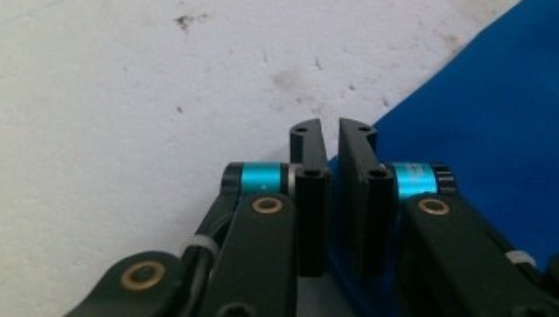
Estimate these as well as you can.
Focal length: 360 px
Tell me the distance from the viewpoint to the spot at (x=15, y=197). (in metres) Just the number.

0.113

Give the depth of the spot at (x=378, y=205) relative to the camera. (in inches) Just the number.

3.1

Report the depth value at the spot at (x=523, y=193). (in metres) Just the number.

0.103

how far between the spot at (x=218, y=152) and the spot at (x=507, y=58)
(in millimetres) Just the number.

121

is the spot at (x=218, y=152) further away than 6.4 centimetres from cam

yes

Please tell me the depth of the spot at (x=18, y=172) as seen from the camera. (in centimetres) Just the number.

11.7

